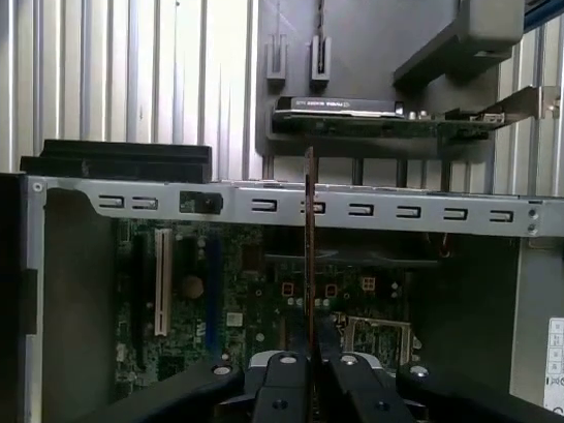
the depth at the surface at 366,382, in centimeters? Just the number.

10.2

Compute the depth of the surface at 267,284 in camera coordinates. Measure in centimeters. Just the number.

34.8

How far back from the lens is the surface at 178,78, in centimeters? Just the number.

34.1

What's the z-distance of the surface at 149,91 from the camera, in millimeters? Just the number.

340

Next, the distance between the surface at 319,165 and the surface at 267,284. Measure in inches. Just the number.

4.4

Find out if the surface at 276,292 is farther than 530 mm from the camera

no

